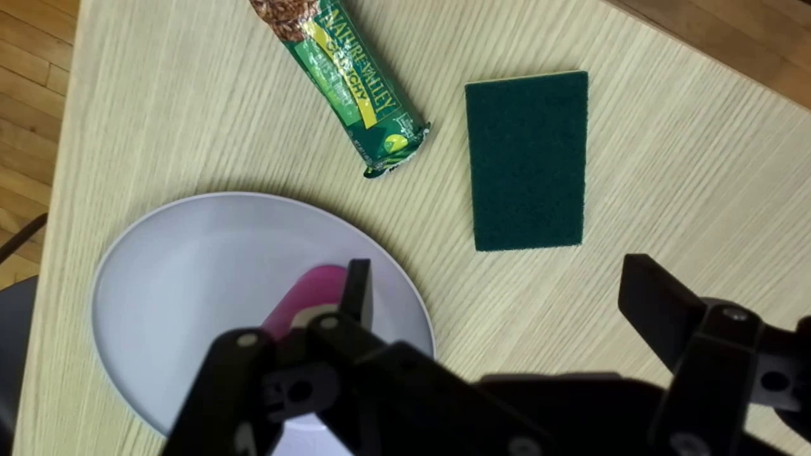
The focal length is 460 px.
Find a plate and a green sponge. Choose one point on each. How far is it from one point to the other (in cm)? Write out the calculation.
Plate: at (201, 266), depth ≈ 34.3 cm
Green sponge: at (528, 111), depth ≈ 27.4 cm
Gap in the image plane ≈ 24.4 cm
Depth gap = 34.3 − 27.4 = 6.9 cm
Total distance = √(gap in the image plane² + depth gap²) = √(24.4² + 6.9²) = 25.4 cm
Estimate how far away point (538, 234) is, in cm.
30.2
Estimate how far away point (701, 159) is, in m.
0.297
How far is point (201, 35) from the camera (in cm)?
28.7
